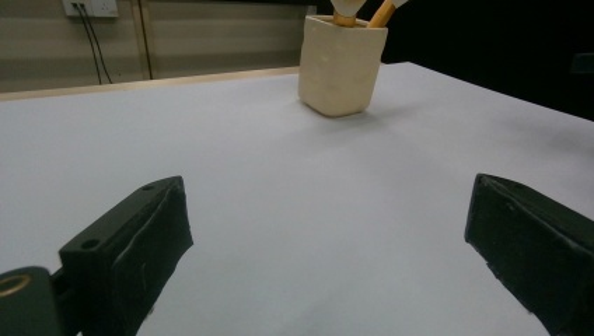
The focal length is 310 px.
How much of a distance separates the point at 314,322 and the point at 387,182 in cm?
15.7

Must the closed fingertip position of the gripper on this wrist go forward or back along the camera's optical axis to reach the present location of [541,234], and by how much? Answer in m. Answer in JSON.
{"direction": "back", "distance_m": 0.045}

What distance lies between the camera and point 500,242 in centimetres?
8.1

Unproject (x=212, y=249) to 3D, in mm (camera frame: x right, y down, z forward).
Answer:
(-55, 53, 196)

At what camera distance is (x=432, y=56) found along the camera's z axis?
99.6 centimetres

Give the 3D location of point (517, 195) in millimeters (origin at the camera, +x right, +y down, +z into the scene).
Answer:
(57, 7, 78)

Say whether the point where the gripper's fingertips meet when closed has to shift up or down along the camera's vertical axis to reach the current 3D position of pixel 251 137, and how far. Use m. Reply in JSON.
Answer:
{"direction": "up", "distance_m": 0.040}

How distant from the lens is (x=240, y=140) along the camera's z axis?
0.317 meters

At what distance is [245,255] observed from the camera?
0.196 meters

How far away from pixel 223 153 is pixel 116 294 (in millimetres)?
241

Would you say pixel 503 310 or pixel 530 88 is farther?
pixel 530 88

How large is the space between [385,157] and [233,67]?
4.907 ft

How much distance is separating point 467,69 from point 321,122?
2.439 ft

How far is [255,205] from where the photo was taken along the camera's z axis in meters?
0.237

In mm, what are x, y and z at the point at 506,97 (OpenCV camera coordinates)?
(385, -131, 555)

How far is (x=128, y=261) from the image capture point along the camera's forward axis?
64 mm

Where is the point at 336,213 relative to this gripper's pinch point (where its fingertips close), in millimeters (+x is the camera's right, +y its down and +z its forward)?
(21, 28, 125)

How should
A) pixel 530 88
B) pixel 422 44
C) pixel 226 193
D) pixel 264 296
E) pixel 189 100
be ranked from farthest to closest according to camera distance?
pixel 422 44 > pixel 530 88 > pixel 189 100 > pixel 226 193 > pixel 264 296

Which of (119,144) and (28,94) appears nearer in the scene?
(119,144)

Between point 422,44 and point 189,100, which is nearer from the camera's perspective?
point 189,100

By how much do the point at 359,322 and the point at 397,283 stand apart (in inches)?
1.55

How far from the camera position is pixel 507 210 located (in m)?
0.078

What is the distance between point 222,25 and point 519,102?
1353 millimetres

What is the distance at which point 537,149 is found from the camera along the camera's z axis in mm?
381

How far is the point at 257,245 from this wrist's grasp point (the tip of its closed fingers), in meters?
0.107

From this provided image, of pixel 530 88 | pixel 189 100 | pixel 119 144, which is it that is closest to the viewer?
pixel 119 144

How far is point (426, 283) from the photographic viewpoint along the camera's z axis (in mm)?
192
